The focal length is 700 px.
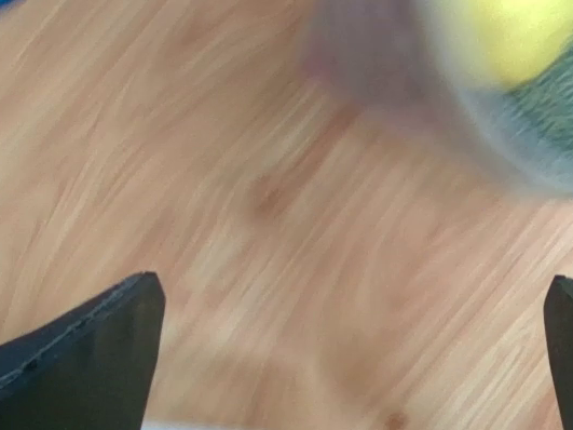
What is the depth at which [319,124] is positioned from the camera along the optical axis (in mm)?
457

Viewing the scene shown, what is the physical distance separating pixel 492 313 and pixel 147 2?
0.303 m

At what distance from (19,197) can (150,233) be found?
8.5 centimetres

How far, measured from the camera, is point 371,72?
0.457m

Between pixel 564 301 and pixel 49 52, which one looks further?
pixel 49 52

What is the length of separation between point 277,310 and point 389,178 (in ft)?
0.367

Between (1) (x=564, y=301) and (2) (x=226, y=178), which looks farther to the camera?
(2) (x=226, y=178)

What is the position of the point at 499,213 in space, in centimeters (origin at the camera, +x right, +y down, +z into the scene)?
(14.1, -0.1, 45.3)

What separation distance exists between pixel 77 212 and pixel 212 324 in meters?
0.112

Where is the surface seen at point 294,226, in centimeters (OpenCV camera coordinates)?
(0.6, 0.7, 45.7)

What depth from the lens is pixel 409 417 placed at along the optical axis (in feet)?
1.488

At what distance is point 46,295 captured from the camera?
1.516 ft

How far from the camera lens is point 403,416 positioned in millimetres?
454

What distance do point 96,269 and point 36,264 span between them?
0.125 ft

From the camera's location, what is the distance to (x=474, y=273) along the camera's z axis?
17.83 inches

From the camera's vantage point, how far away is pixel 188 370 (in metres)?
0.459

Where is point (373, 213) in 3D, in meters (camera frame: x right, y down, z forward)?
(0.058, -0.001, 0.456)

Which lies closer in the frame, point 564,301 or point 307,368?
point 564,301

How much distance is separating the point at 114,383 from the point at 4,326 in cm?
37.2

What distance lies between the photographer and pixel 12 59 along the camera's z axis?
464 millimetres

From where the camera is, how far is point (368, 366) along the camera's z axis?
0.455 m
